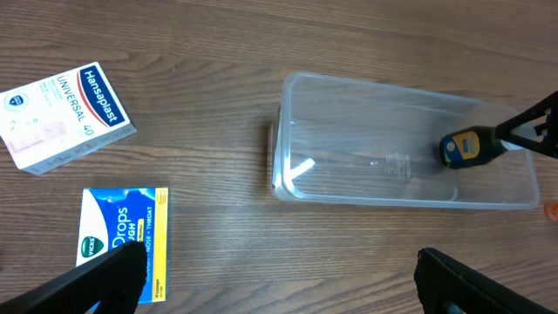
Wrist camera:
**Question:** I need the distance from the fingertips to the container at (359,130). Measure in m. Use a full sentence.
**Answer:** Distance from the claw tips to the container at (359,130) is estimated at 0.344 metres.

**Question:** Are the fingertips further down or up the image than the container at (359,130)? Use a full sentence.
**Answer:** The fingertips are further down in the image.

